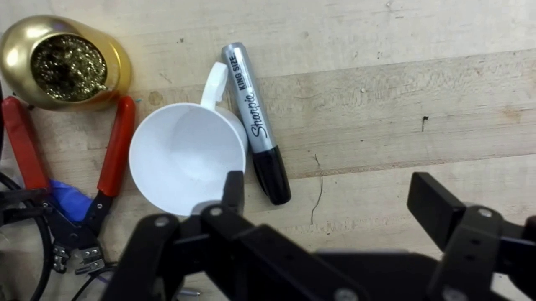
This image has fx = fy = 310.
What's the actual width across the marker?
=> 20 mm
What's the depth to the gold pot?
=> 238 mm
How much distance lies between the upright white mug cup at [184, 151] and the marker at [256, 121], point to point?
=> 69 mm
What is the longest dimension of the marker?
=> 138 mm
